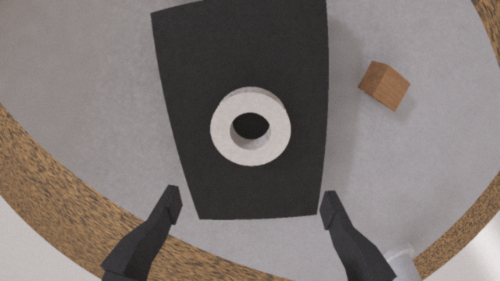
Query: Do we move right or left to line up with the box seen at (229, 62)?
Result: left
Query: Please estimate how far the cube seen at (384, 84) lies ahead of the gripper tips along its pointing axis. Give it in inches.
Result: 3.6
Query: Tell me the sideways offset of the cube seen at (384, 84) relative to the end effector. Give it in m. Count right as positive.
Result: 0.125
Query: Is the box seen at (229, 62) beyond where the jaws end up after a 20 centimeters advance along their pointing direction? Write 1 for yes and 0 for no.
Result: 0
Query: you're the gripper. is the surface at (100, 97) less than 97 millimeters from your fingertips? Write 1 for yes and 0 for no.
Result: 0
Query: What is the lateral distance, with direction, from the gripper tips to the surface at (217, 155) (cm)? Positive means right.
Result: -3.3
